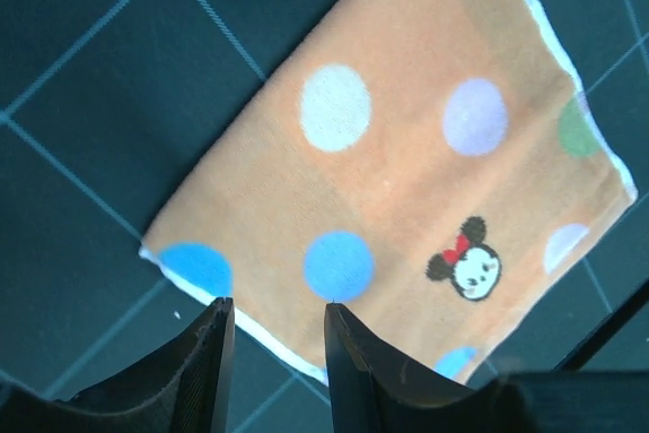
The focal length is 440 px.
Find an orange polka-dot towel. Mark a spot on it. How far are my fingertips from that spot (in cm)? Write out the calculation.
Where the fingertips would meet: at (278, 307), depth ~ 14.9 cm
Orange polka-dot towel: at (419, 172), depth ~ 27.3 cm
Forward = object depth - fingertip depth = 27.3 - 14.9 = 12.4 cm
Right of the fingertips ~ 8.4 cm
Down from the fingertips ~ -6.8 cm
Total distance = sqrt(forward**2 + right**2 + down**2) = sqrt(12.4**2 + 8.4**2 + (-6.8)**2) = 16.4 cm
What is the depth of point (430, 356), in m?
0.320
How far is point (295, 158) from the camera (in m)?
0.246
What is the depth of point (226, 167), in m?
0.237
